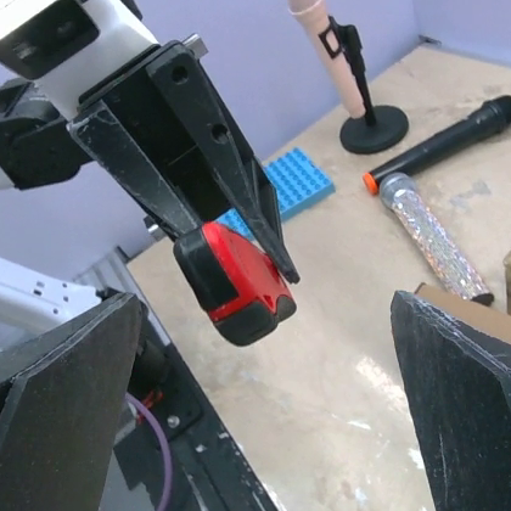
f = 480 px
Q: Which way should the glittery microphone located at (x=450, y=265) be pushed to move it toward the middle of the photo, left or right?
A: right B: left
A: B: left
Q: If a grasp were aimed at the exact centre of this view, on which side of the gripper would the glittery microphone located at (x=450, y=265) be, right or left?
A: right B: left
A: A: right
